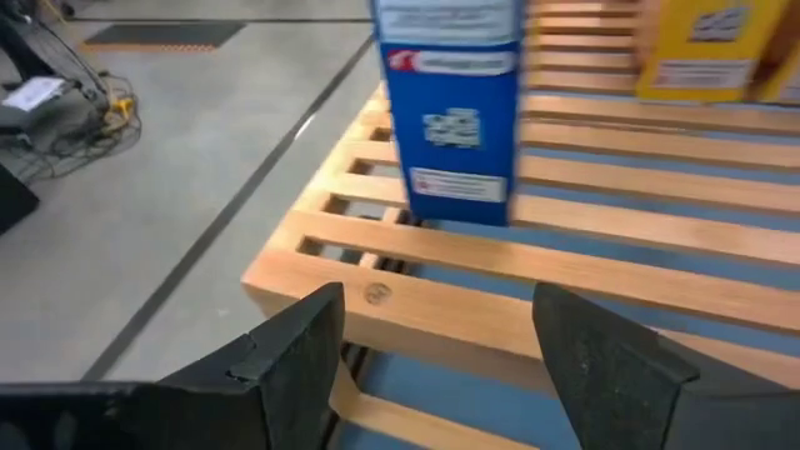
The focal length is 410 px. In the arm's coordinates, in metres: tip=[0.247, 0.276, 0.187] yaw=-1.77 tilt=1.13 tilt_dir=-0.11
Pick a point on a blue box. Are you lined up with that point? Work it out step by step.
Blue box: pixel (448, 39)
Going straight down, the gripper lands at: (451, 351)
Error right in the image ≈ 0.010 m
Error up in the image ≈ 0.048 m
Image right, in the arm's axes = (cos(yaw), sin(yaw)) = (cos(-1.77), sin(-1.77)) = (-0.198, -0.980)
Image up, in the arm's axes = (-sin(yaw), cos(yaw)) = (0.980, -0.198)
Move = error right × image right + error up × image up = 0.010 × (-0.198, -0.980) + 0.048 × (0.980, -0.198) = (0.045, -0.019) m
New position = tip + move = (0.247, 0.276) + (0.045, -0.019) = (0.292, 0.257) m
Distance to move = √(0.045² + (-0.019)²) = 0.049 m
Lined up (within 0.02 m)? 0.049 ≥ 0.02, so no
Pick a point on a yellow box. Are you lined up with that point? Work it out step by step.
Yellow box: pixel (715, 31)
Going straight down, the gripper lands at: (451, 351)
Error right in the image ≈ 0.126 m
Error up in the image ≈ 0.119 m
Image right, in the arm's axes = (cos(yaw), sin(yaw)) = (cos(-1.77), sin(-1.77)) = (-0.198, -0.980)
Image up, in the arm's axes = (-sin(yaw), cos(yaw)) = (0.980, -0.198)
Move = error right × image right + error up × image up = 0.126 × (-0.198, -0.980) + 0.119 × (0.980, -0.198) = (0.092, -0.147) m
New position = tip + move = (0.247, 0.276) + (0.092, -0.147) = (0.339, 0.129) m
Distance to move = √(0.092² + (-0.147)²) = 0.173 m
Lined up (within 0.02 m)? 0.173 ≥ 0.02, so no
